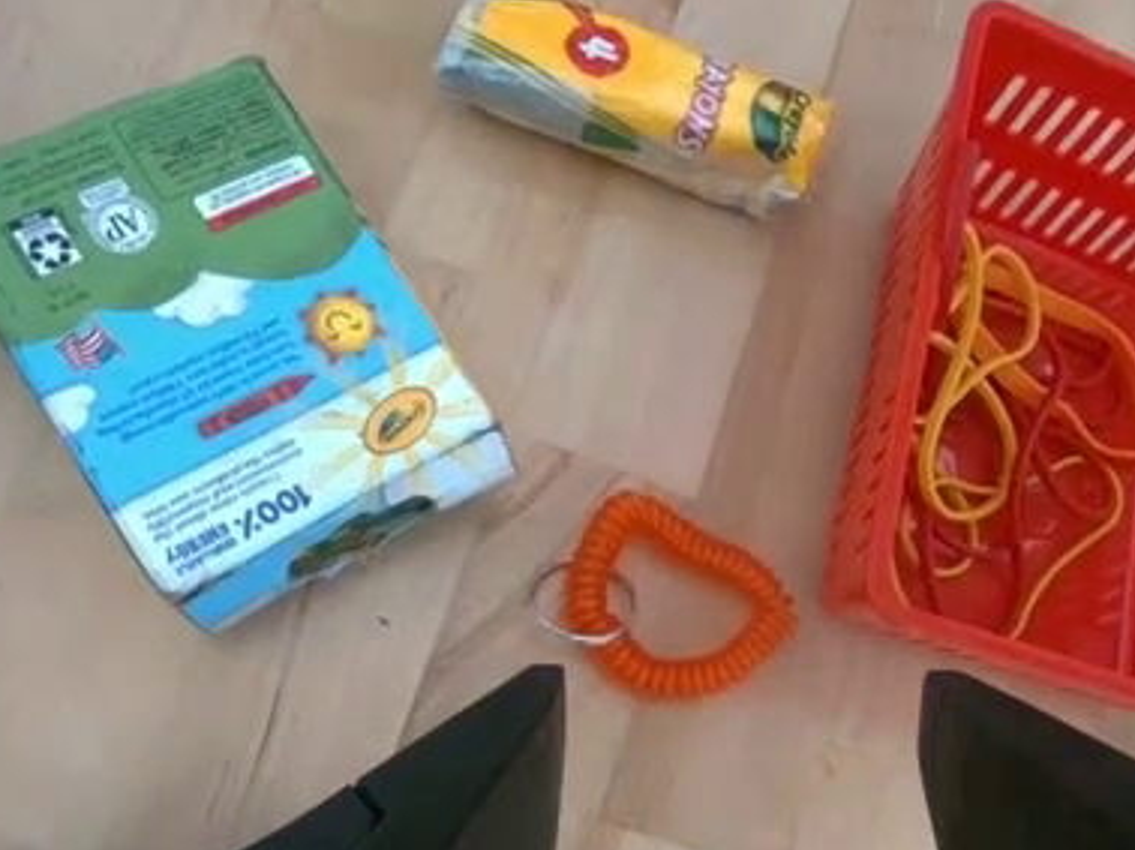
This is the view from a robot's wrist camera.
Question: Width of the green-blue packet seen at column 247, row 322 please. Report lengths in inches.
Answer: Close to 2.8 in.

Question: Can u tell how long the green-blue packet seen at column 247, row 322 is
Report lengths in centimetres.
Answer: About 10.3 cm.

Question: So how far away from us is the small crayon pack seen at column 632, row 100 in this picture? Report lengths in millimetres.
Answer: The depth is 233 mm.

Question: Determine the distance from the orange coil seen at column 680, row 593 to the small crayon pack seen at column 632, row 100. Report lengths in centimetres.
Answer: Roughly 11.8 cm in a straight line.

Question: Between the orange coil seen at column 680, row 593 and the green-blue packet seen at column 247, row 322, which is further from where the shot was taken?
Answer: The orange coil, I'd say.

